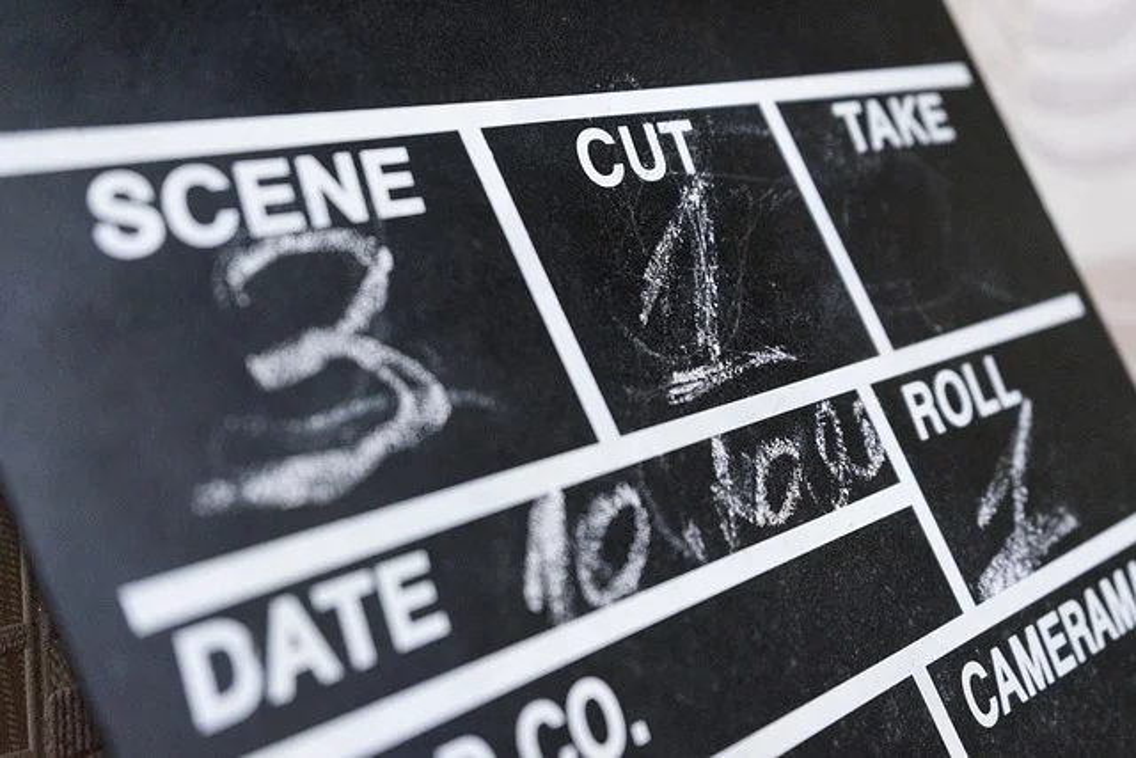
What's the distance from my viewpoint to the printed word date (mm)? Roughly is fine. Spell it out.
Three hundred forty-nine millimetres
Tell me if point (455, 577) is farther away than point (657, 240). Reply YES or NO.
NO
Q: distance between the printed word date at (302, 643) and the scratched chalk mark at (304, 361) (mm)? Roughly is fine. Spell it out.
Fifty-two millimetres
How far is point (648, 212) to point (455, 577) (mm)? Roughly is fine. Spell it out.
One hundred one millimetres
